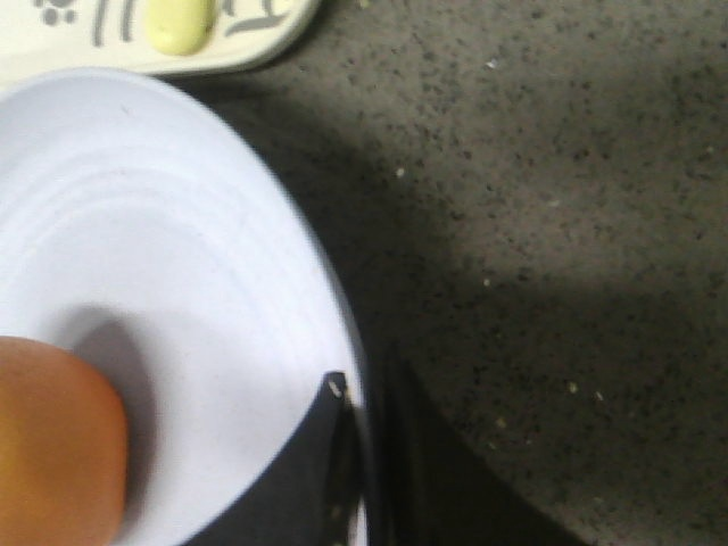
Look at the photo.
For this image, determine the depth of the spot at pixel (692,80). 14.9 centimetres
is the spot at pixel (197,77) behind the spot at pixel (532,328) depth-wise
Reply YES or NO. YES
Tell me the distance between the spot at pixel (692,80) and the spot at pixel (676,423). 9.0 centimetres
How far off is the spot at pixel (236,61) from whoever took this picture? 17.3 centimetres
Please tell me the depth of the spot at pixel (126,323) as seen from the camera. 17.5 centimetres
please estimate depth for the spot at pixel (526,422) 15.7 centimetres
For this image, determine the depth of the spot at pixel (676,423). 14.7 centimetres
